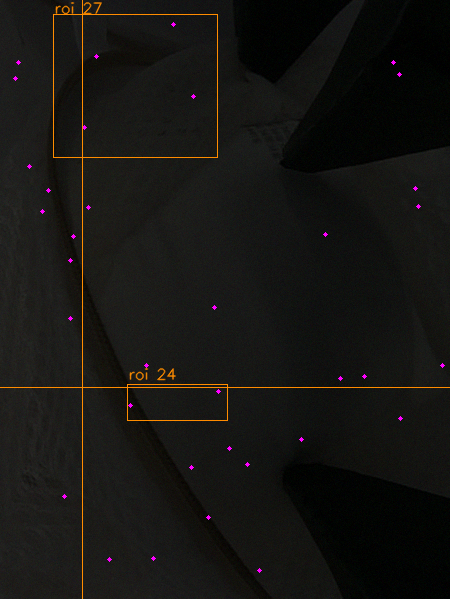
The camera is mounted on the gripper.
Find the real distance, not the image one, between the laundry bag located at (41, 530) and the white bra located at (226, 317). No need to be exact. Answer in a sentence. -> It comes to 73 mm.
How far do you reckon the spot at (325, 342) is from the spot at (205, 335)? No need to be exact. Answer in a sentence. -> It's about 32 mm.
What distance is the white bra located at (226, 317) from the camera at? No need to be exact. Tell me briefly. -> Looks like 138 mm.
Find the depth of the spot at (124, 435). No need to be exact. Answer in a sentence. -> It's 127 mm away.
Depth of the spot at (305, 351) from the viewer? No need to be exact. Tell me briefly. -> Around 142 mm.
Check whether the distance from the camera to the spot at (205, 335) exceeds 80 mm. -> Yes
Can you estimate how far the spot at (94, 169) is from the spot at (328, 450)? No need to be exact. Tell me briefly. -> About 95 mm apart.
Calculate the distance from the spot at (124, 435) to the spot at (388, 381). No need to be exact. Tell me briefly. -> approx 72 mm
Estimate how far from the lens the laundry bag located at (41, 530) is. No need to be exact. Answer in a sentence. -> The depth is 143 mm.
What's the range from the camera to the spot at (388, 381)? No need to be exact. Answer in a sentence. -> Its depth is about 152 mm.
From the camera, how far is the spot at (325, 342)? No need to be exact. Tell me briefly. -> About 145 mm.
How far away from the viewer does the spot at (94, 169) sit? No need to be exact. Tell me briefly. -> Estimated at 139 mm.
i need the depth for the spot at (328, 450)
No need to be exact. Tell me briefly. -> Around 147 mm.
